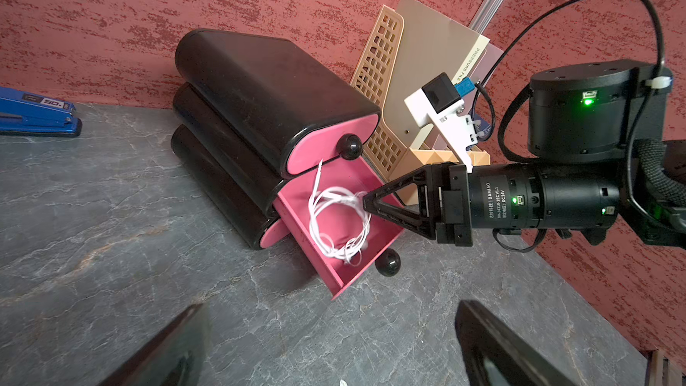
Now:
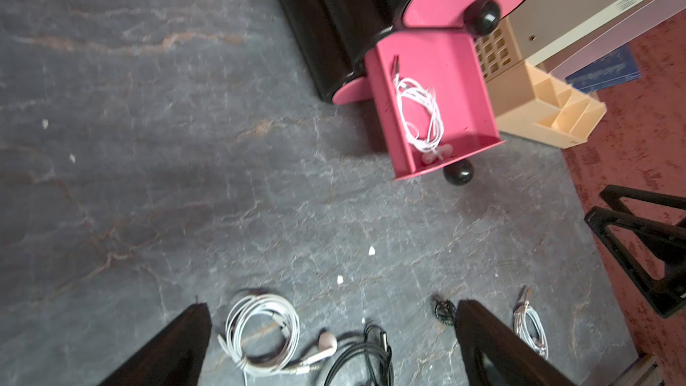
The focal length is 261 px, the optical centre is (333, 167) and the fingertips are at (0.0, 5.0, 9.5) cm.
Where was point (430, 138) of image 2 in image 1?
[350, 241]
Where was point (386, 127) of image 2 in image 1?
[308, 254]
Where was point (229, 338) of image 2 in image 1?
out of view
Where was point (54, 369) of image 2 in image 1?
out of view
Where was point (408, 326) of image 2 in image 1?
out of view
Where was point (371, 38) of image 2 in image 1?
[271, 192]
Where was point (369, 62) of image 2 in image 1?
[277, 207]
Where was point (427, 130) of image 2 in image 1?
[348, 233]
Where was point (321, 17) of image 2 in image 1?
[231, 184]
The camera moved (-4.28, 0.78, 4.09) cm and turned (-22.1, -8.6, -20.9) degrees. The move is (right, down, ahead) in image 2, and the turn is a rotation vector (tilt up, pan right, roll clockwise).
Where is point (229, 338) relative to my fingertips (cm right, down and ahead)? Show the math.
Same point in image 1: out of view, so can't triangulate
Depth by eye ≈ 19.5 cm
Right of the camera ≈ -7.8 cm
Down from the camera ≈ 12.0 cm
From the fingertips = (right, down, depth) - fingertips = (-7.8, 12.0, 19.5) - (0.0, 5.0, 9.5) = (-7.8, 7.0, 10.0) cm
Between the fingers? no
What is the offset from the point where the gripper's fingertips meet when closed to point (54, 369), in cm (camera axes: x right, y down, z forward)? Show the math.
Same point in image 1: out of view, so can't triangulate
Depth by eye ≈ 15.4 cm
Right of the camera ≈ -16.6 cm
Down from the camera ≈ 11.2 cm
From the fingertips = (right, down, depth) - fingertips = (-16.6, 11.2, 15.4) - (0.0, 5.0, 9.5) = (-16.6, 6.2, 5.9) cm
Between the fingers? no
